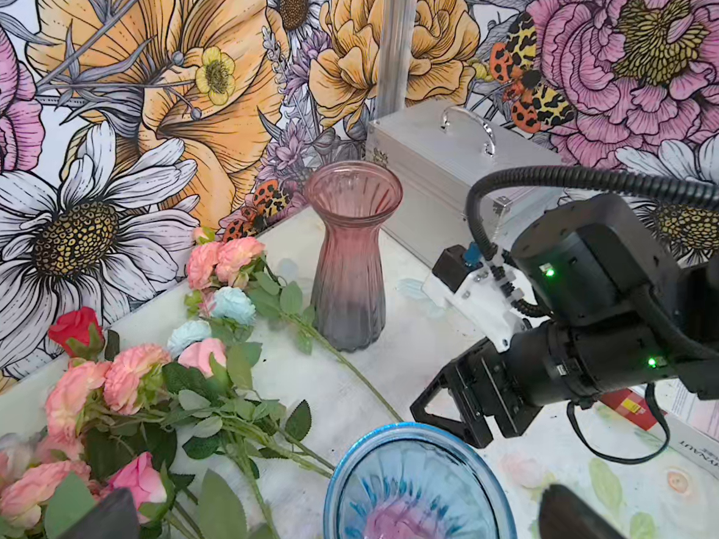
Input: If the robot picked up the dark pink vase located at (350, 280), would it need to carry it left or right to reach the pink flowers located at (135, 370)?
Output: left
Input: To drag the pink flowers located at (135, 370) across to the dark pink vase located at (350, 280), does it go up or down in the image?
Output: up
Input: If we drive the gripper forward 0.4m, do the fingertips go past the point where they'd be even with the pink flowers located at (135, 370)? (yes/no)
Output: Yes
